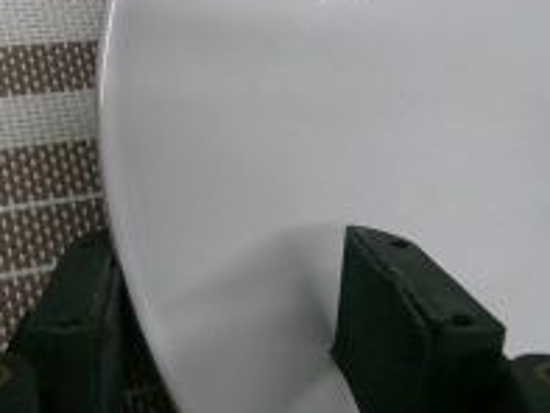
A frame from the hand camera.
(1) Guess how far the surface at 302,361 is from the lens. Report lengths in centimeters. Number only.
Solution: 9.6
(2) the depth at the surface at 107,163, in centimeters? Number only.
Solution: 9.0
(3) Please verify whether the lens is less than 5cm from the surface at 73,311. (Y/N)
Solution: N
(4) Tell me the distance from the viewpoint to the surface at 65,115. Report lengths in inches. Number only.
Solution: 4.7
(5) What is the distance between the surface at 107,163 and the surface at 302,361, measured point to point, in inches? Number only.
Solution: 1.7
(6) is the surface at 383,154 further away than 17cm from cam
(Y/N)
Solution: N
